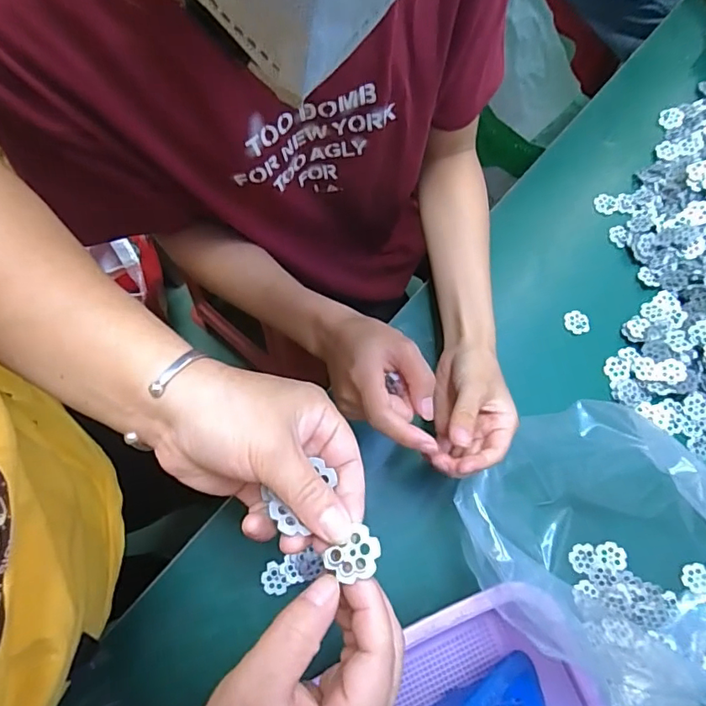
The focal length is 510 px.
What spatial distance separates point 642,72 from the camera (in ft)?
2.058

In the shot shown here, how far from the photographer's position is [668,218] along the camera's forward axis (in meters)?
0.560

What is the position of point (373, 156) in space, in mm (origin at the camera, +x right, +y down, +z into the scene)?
(18, -172, 444)

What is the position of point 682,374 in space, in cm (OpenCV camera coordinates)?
(33.2, 2.2, 51.0)

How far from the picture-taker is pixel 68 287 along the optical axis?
0.240 metres

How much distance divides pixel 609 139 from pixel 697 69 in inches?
6.56

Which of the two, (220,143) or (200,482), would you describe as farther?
(220,143)

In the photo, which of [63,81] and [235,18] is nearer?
[235,18]

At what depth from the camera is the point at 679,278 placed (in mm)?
537

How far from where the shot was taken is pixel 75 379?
0.800 ft

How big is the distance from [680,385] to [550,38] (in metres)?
0.576

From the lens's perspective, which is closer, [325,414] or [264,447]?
[264,447]

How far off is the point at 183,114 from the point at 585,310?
42.8cm

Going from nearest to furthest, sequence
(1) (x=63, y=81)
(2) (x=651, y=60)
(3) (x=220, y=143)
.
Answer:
1. (1) (x=63, y=81)
2. (3) (x=220, y=143)
3. (2) (x=651, y=60)

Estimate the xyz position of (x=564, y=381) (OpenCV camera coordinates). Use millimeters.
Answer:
(221, 29, 530)

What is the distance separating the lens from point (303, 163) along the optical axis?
0.434 meters

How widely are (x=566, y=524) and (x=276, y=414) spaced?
0.363m

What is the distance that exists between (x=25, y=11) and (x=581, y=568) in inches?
22.48

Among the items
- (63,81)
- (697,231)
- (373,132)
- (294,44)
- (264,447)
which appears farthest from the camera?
(697,231)

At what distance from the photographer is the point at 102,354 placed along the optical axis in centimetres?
23.6

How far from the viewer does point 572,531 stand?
1.562ft

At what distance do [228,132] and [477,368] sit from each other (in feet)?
0.838

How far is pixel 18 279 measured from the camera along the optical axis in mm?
236
